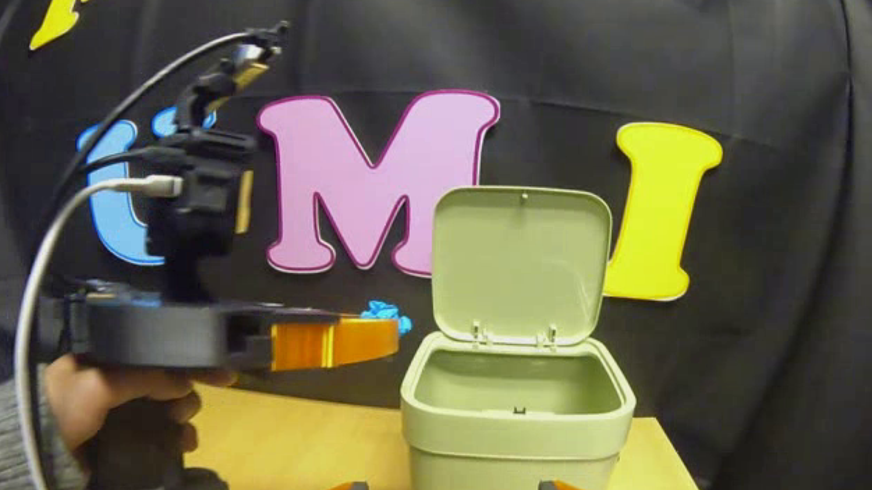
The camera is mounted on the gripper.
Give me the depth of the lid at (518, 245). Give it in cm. It's roughly 46.4 centimeters from the lens.
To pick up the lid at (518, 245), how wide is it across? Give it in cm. Close to 18.4 centimeters.
